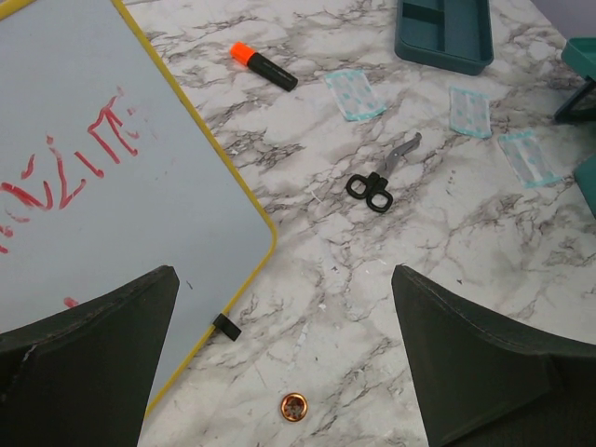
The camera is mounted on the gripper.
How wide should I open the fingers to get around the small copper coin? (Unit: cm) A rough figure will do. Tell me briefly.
3 centimeters or so.
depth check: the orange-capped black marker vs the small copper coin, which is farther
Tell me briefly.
The orange-capped black marker is farther.
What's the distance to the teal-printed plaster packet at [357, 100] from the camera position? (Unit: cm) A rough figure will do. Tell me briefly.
53 centimeters from the camera.
